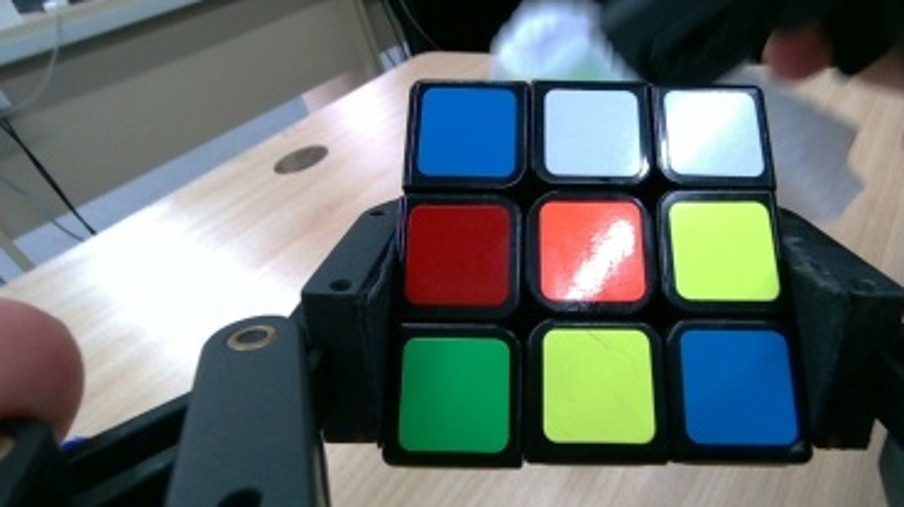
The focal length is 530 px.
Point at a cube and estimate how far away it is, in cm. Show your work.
Pixel: (594, 270)
Edges: (398, 274), (782, 274)
Size in pixels = 782 - 398 = 384 px
Actual size ≈ 6.0 cm
Distance = focal length · actual size / size in pixels = 530 · 6.0 / 384 = 8.3 cm
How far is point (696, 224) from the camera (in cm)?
8.4
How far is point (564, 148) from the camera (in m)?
0.088
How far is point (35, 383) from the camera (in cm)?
6.1
